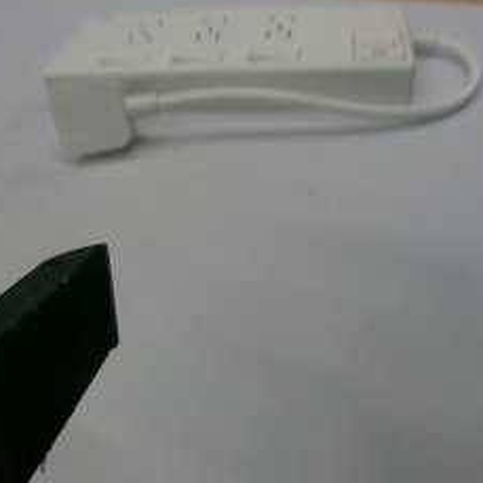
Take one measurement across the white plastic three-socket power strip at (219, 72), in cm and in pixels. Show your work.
True size ≈ 23.9 cm
Edge pixels: (50, 90), (465, 46)
Size in pixels = √((465 − 50)² + (90 − 46)²) = 417 px
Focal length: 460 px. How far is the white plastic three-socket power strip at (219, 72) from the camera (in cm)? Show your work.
Depth = focal length × true size ÷ size in pixels = 460 × 23.9 ÷ 417 = 26.4 cm
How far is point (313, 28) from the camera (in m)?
0.277
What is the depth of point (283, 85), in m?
0.252
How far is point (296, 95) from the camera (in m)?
0.239
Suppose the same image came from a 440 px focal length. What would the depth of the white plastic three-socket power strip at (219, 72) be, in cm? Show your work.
Depth = focal length × true size ÷ size in pixels = 440 × 23.9 ÷ 417 = 25.2 cm
